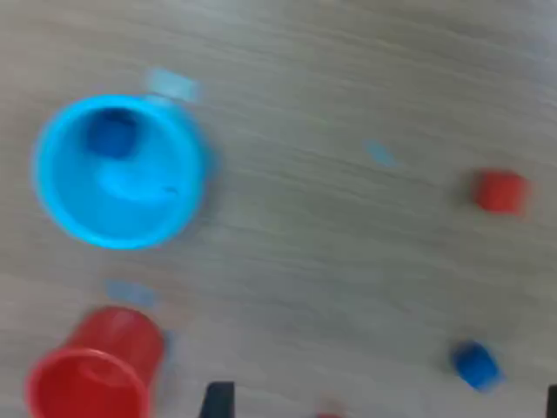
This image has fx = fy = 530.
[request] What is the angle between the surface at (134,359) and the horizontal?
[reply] 79°
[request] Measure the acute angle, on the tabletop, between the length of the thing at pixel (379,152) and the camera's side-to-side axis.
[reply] 44°
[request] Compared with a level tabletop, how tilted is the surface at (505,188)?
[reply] 1°
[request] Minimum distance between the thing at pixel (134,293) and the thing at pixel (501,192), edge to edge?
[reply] 265 millimeters
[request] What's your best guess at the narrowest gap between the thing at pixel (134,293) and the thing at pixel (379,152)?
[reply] 211 millimeters
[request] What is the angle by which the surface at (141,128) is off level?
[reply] 6°
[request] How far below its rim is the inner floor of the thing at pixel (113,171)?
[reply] 69 millimeters
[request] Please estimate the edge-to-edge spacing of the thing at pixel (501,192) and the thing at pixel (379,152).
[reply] 60 millimeters
